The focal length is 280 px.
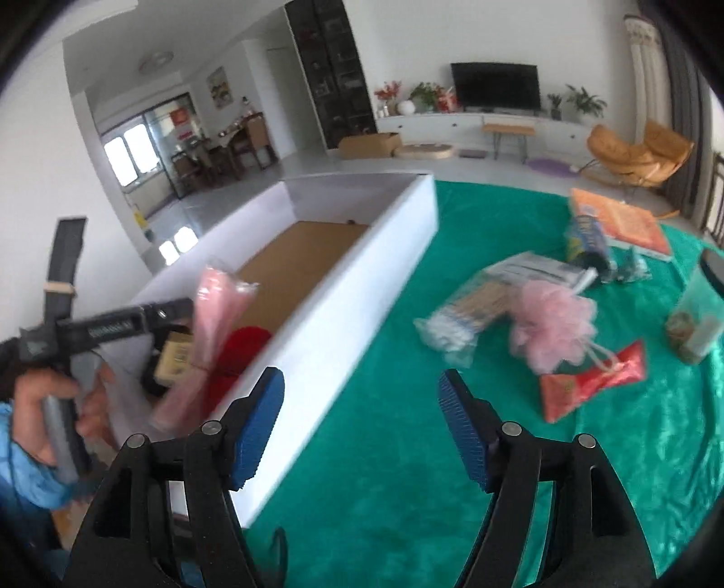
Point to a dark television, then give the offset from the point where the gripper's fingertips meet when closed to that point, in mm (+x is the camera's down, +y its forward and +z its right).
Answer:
[496, 86], offset (-2081, 1716, 1316)

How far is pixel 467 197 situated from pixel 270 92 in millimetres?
4447

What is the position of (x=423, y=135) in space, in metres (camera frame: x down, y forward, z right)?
(-1.728, 2.506, 0.682)

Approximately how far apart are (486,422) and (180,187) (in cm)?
537.5

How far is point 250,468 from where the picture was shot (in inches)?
2.75

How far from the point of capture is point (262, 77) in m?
3.103

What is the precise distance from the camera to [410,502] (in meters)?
0.166

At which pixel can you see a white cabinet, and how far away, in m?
(480, 125), 2.106 m

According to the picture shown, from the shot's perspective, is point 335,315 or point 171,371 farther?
point 171,371

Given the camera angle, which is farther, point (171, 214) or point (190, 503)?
point (171, 214)

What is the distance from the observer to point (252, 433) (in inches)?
3.03

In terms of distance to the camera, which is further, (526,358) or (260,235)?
(260,235)

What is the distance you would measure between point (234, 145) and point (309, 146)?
48.40 inches

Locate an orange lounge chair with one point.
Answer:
(638, 152)

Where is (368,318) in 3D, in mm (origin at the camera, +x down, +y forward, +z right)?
(19, 283, 10)

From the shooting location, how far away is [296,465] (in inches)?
8.14

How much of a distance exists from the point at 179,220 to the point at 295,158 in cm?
186.3

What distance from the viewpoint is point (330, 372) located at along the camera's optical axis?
240 millimetres

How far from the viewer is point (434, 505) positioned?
0.525ft

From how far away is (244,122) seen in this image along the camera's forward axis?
10.961 feet
